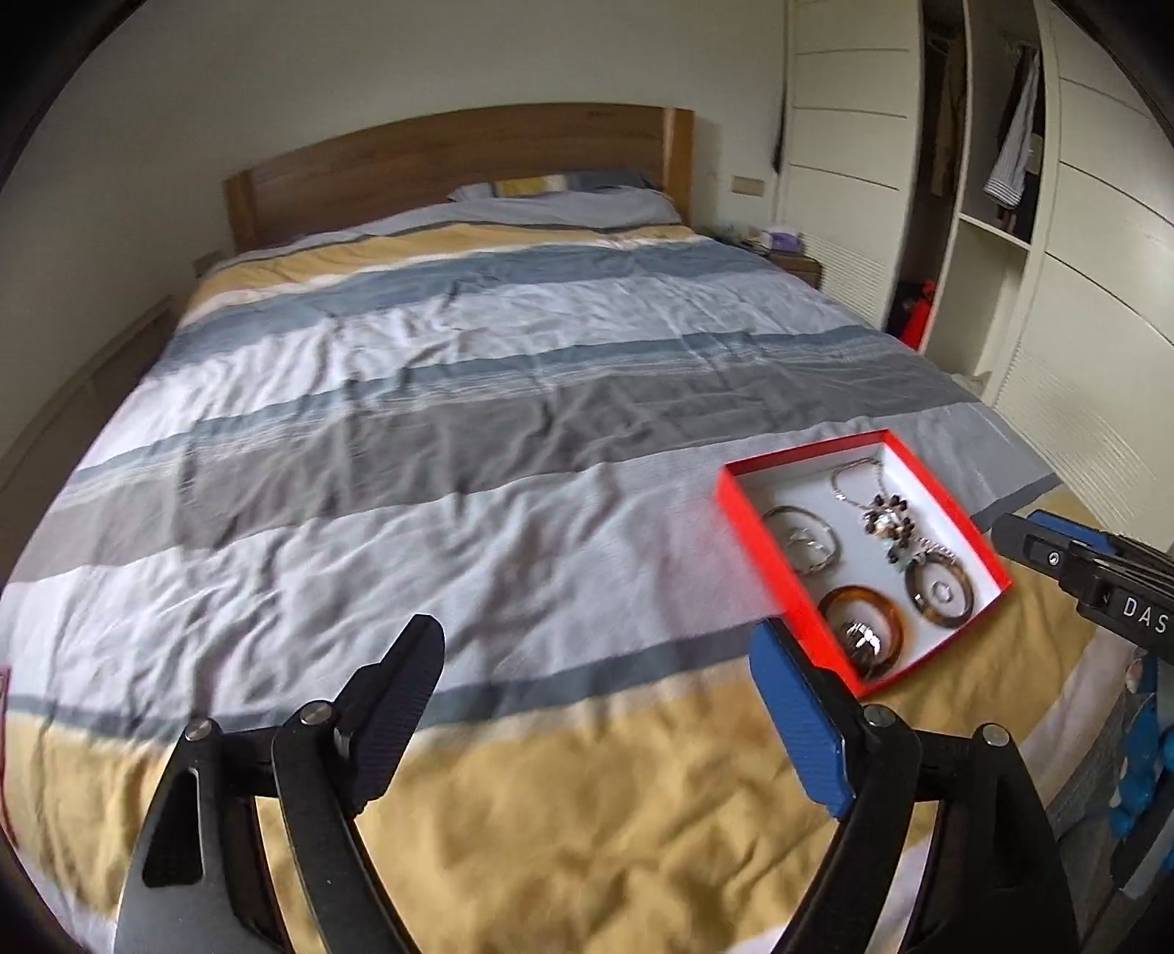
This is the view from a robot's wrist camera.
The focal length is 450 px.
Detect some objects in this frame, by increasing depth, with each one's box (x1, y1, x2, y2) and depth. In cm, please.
- brown bangle: [818, 585, 904, 680]; 25.8 cm
- brown bangle: [905, 550, 974, 629]; 29.7 cm
- red box: [716, 430, 1011, 698]; 38.8 cm
- wooden headboard bed: [224, 103, 693, 252]; 116.0 cm
- red bag: [900, 281, 936, 350]; 128.5 cm
- striped pillow: [448, 170, 656, 202]; 135.0 cm
- wooden nightstand: [766, 252, 822, 289]; 153.2 cm

